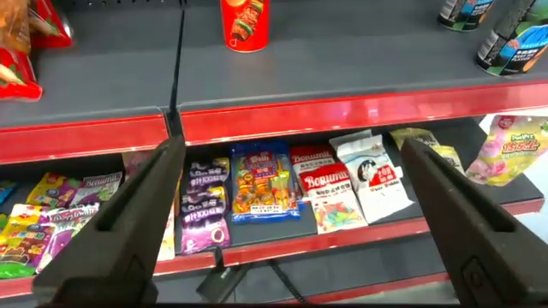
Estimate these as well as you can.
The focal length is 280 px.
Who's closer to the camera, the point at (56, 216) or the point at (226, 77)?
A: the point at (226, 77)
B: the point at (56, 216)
A
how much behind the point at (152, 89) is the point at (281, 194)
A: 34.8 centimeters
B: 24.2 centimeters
A
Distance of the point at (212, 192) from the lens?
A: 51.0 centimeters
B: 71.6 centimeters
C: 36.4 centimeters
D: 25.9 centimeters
B
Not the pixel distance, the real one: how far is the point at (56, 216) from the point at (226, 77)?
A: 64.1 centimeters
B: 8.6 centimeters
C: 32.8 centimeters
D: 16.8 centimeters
A
